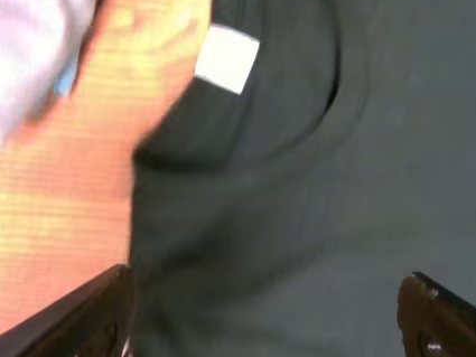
**Question:** TCP to the white neck tag near (227, 59), side/vertical/depth components? (in metres) Format: JSON Use signs: + is right and up and forward.
**Answer:** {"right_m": -0.027, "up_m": 0.025, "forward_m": 0.165}

